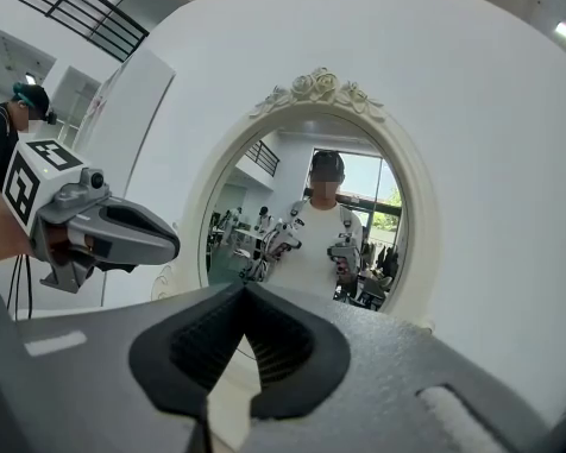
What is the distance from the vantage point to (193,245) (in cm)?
43.3

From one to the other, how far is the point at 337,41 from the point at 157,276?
2.759ft

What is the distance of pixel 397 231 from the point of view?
0.314 metres

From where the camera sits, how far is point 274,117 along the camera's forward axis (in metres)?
0.375

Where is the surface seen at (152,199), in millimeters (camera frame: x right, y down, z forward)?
(-471, -89, 542)

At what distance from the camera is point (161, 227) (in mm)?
156

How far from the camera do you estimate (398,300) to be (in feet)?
0.872

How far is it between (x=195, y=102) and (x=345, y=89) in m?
0.522

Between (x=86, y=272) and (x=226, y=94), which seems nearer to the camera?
(x=86, y=272)

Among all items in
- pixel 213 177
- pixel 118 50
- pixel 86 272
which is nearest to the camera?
pixel 86 272

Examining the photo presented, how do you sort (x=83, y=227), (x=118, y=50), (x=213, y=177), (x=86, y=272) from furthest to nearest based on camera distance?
(x=118, y=50) > (x=213, y=177) > (x=86, y=272) > (x=83, y=227)

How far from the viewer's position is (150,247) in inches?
5.18

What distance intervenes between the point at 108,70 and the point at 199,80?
2.549 m

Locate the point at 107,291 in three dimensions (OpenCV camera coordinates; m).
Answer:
(-0.852, 0.375, 0.637)

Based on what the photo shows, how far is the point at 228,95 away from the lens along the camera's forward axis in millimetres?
436

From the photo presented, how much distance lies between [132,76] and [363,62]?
3.154 ft

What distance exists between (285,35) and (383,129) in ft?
1.453

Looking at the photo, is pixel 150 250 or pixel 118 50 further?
pixel 118 50

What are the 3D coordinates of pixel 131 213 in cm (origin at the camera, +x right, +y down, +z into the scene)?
(-16.6, -0.9, 15.6)

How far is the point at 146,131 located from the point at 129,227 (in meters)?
0.888

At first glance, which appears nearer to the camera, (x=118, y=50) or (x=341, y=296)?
(x=341, y=296)

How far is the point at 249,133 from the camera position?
39.9 cm

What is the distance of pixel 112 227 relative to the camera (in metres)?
0.117
